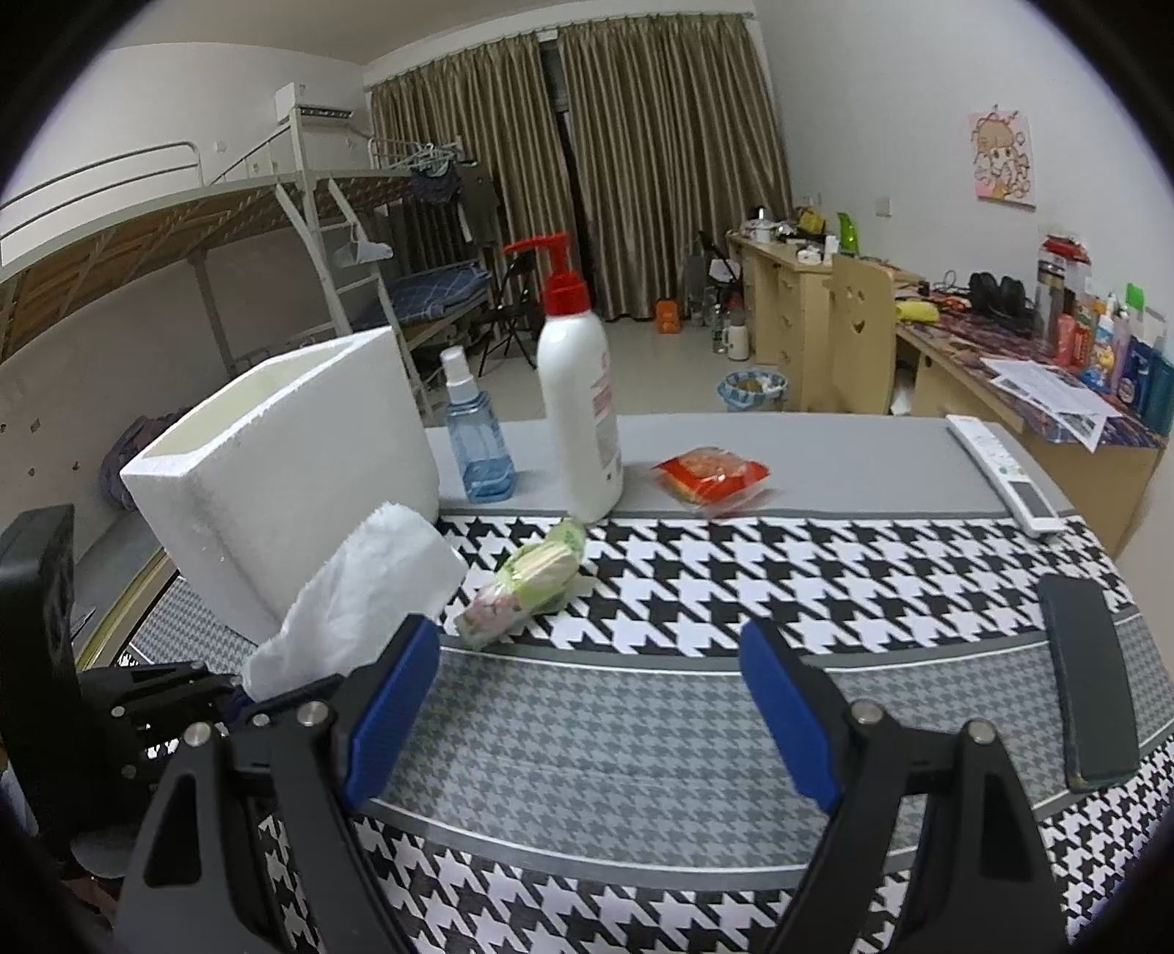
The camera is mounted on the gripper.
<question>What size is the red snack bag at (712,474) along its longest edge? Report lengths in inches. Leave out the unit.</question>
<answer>3.4</answer>
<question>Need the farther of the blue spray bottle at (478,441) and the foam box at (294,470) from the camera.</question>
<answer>blue spray bottle</answer>
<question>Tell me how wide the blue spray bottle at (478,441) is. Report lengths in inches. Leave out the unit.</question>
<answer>1.6</answer>
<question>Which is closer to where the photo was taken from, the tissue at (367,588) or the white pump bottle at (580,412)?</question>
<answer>tissue</answer>
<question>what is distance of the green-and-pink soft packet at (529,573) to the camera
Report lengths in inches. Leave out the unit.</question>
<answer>9.7</answer>
